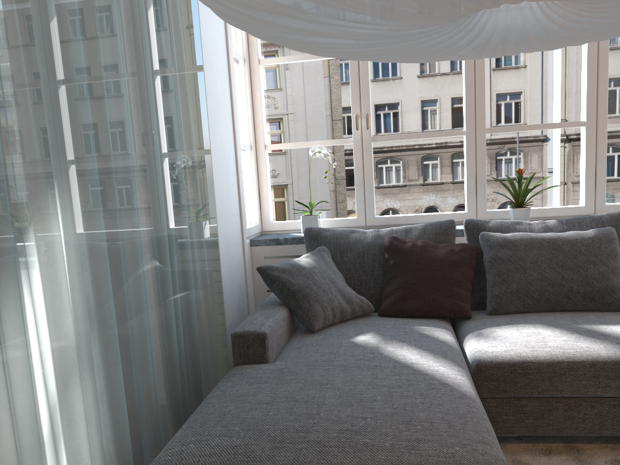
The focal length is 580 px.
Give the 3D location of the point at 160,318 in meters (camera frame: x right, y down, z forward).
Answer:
(-0.56, 0.32, 2.16)

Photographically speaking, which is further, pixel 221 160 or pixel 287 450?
pixel 221 160

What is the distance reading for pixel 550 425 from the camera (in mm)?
2212

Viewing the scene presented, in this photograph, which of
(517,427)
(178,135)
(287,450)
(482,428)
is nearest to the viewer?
(287,450)

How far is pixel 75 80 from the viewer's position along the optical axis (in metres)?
1.69

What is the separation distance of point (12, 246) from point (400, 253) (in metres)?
2.02

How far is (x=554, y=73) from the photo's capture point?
84.1 feet

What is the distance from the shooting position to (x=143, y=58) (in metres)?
2.16

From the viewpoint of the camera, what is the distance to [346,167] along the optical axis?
6102cm

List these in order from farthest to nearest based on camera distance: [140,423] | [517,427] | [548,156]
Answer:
[548,156], [517,427], [140,423]

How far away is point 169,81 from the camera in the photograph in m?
2.41

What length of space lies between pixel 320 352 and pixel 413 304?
2.25ft

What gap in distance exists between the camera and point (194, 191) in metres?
2.62

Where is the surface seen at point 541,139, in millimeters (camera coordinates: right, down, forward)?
(20576, -8243, 52920)

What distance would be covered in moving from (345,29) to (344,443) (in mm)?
1033

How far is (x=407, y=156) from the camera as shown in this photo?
58.6 metres

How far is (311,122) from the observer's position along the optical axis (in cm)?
6076

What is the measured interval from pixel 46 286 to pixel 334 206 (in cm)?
5929

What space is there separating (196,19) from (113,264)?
1.47m

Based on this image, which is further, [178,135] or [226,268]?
[226,268]

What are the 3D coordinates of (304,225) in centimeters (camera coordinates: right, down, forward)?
(-3, -4, 358)

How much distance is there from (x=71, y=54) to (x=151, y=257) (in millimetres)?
745

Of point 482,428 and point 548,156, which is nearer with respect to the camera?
point 482,428
